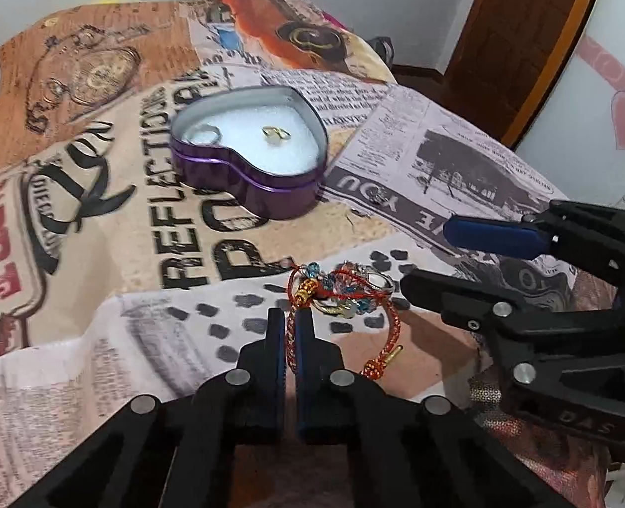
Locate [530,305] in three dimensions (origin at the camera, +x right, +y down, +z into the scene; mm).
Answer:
(80, 20, 90)

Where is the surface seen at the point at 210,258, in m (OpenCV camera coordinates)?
(-0.051, 0.003, 0.148)

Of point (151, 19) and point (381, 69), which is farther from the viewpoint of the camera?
point (381, 69)

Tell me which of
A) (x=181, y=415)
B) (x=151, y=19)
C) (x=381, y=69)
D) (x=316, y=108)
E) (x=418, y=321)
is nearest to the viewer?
(x=181, y=415)

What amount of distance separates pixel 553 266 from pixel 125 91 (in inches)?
20.86

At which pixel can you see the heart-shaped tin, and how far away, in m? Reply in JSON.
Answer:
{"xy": [251, 183], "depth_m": 0.159}

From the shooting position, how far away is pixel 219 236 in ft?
0.521

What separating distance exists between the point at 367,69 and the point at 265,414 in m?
0.648

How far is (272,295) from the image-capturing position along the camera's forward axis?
0.143m

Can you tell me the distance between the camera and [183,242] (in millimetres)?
145

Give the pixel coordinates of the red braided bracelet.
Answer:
[294, 333]

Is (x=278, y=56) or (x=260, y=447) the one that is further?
(x=278, y=56)

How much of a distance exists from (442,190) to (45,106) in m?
0.526

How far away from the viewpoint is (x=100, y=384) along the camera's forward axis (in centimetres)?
9.4

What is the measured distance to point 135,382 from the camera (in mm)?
97

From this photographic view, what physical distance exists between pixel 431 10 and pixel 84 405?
2.206m

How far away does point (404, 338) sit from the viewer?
0.461ft

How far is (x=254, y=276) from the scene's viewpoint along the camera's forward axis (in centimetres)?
15.0

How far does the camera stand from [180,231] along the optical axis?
0.149m
